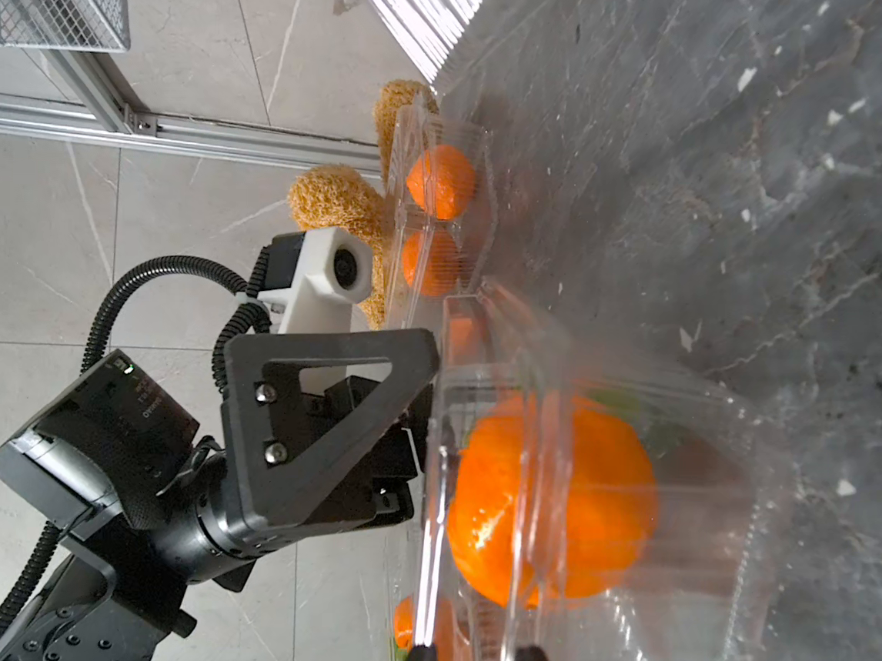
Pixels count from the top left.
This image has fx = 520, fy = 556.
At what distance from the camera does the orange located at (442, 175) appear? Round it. 42 cm
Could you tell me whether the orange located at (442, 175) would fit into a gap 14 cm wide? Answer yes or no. Yes
